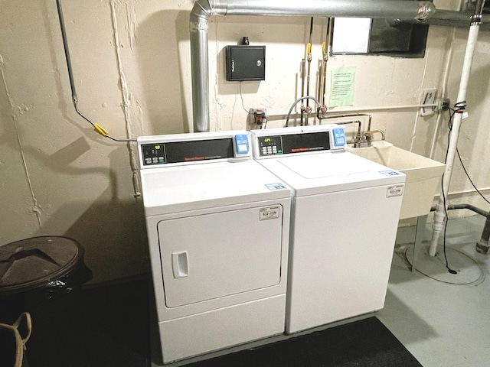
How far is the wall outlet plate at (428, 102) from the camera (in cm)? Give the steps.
Endpoints: (430, 88), (426, 116)
Real size: about 22.2 cm
Apparent size = sqrt((430 - 426)^2 + (116 - 88)^2) = 28 px
Focal length: about 340 px
Depth = focal length * real size / apparent size = 340 * 22.2 / 28 = 269.6 cm
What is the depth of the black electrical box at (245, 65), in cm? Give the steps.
Endpoints: (225, 63), (265, 63)
Real size: about 24.8 cm
Apparent size = 265 - 225 = 40 px
Depth = focal length * real size / apparent size = 340 * 24.8 / 40 = 210.8 cm
